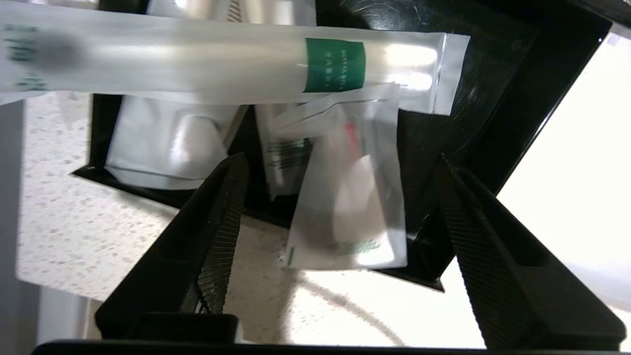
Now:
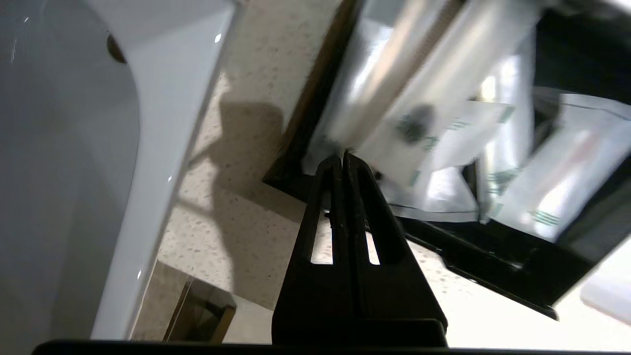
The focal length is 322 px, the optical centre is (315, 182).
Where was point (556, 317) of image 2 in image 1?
[442, 291]
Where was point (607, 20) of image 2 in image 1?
out of view
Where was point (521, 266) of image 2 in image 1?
[416, 237]
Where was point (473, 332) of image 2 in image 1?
[385, 313]
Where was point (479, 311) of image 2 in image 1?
[386, 291]
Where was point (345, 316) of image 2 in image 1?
on the gripper
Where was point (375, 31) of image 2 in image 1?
out of view
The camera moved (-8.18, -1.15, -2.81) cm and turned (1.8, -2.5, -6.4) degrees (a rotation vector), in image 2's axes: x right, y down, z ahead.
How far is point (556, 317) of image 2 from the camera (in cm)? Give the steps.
Same point in image 1: (442, 291)
Lens distortion: small
Corrected for the turn = (442, 291) rotated by (-1.8, 2.5, 6.4) degrees = (446, 319)
Shift in x = 446 - 556 = -110 px
Pixels from centre = 446 - 315 = 131 px
Depth = (focal length · move right - pixels from centre · move ahead) / shift = (322 · (-8.18) - 131 · (-2.81)) / (-110) = (-2633.96 - (-368.11)) / (-110) = -2265.85 / (-110) = 20.6 cm
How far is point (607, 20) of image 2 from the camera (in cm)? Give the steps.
Same point in image 1: out of view, so can't triangulate
Depth by eye ≈ 13.2 cm
